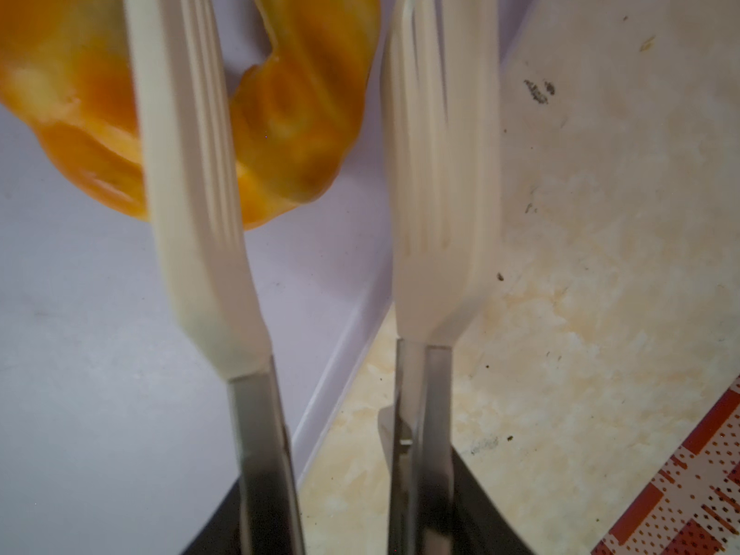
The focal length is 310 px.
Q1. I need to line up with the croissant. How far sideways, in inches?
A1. left by 2.7

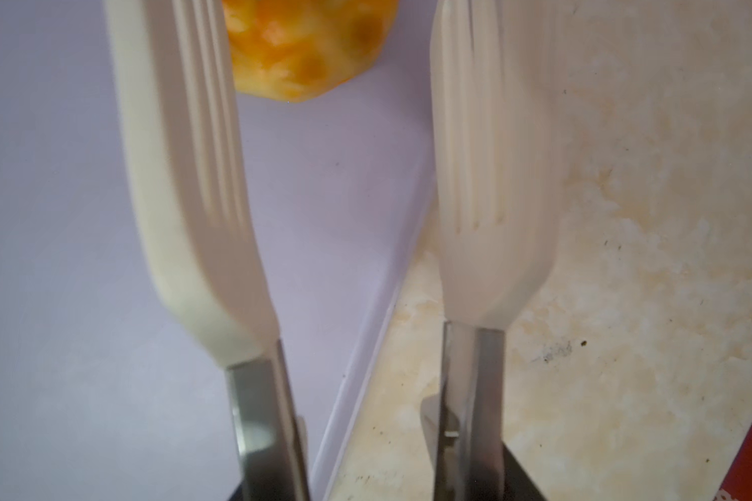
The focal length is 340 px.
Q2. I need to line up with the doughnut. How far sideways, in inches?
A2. left by 1.0

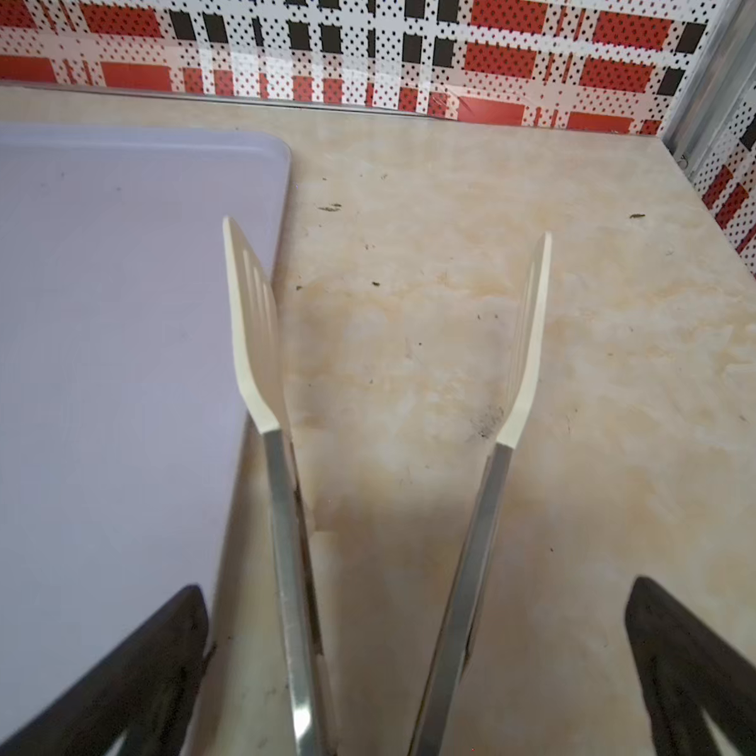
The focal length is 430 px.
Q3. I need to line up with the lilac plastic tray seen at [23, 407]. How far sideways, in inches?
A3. left by 6.9

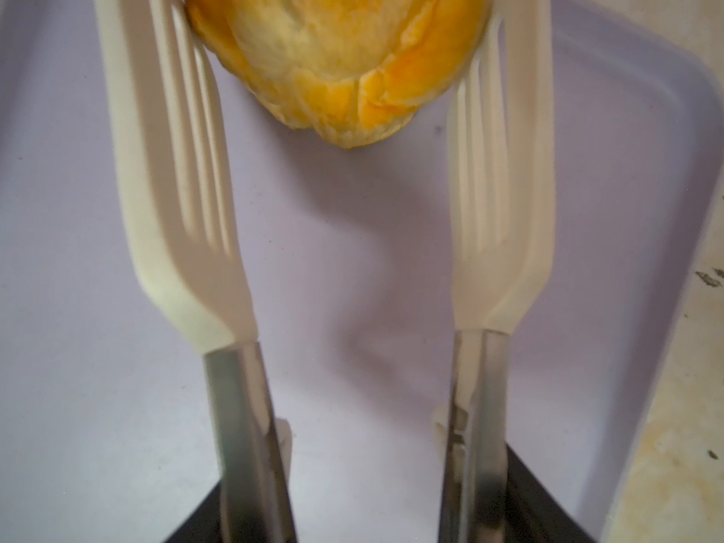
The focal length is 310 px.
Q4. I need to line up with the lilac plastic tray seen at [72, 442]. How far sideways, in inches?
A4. left by 4.3

